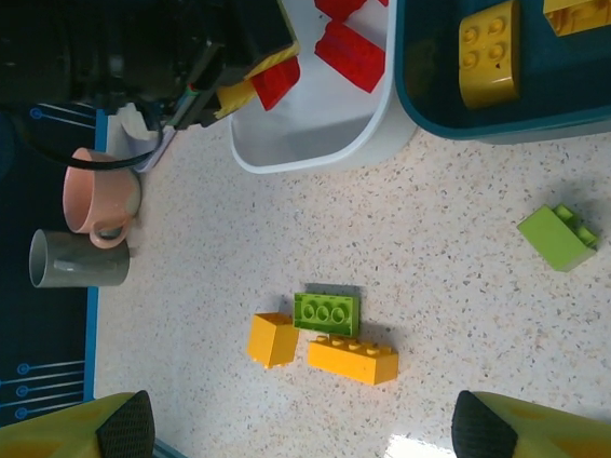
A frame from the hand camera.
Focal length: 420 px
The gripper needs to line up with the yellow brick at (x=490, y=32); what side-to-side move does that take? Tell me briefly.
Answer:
11.7 centimetres right, more or less.
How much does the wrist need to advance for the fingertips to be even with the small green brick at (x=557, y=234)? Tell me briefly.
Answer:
Still 13.5 centimetres.
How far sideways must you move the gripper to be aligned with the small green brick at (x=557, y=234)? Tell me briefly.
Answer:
13.5 centimetres right or so.
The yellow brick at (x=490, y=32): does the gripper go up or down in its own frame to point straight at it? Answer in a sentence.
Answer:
You'd move up.
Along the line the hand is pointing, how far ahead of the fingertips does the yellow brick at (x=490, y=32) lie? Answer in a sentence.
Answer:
It's 22.4 centimetres.
